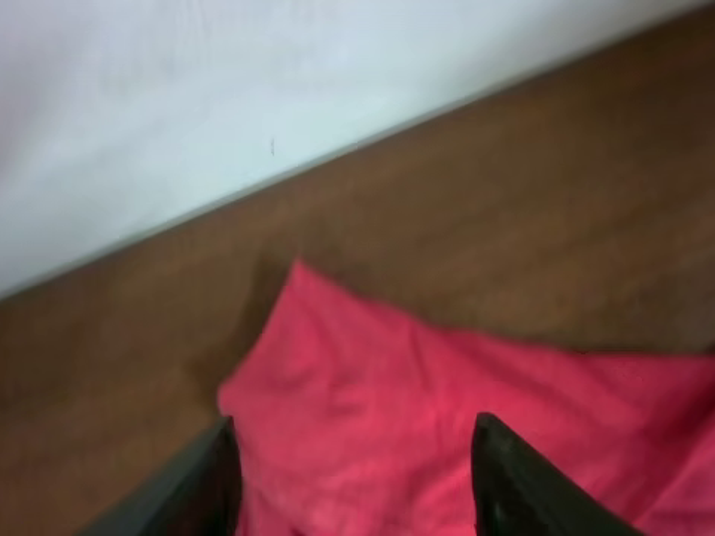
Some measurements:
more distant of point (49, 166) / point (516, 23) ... Point (516, 23).
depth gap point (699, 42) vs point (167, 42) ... 12.5 cm.
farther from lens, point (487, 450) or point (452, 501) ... Point (452, 501).
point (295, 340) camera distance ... 28.0 cm.
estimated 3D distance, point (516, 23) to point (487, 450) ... 25.3 cm.
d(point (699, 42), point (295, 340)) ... 32.2 cm.
